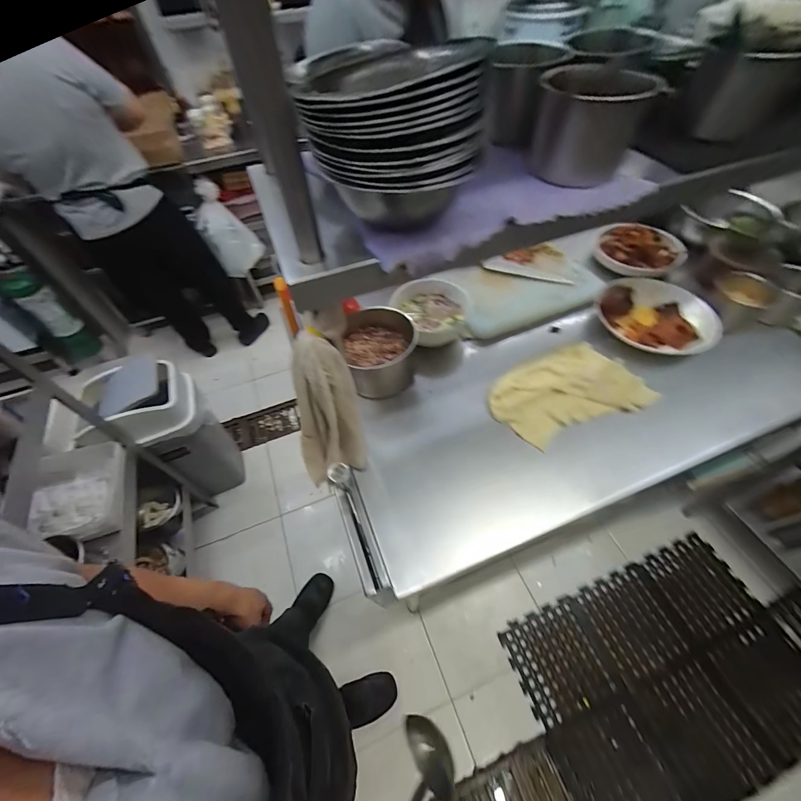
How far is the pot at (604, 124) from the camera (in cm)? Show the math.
Opposite edges: (539, 90), (662, 90)
Real size ≈ 15.4 cm
Size in pixels = 662 - 539 = 123 px
Focal length ≈ 350 px
Distance = focal length * real size / size in pixels = 350 * 15.4 / 123 = 43.8 cm
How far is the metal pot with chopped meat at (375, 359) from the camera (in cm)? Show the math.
Opposite edges: (379, 306), (379, 399)
Real size ≈ 20.5 cm
Size in pixels = 399 - 306 = 93 px
Distance = focal length * real size / size in pixels = 350 * 20.5 / 93 = 77.2 cm
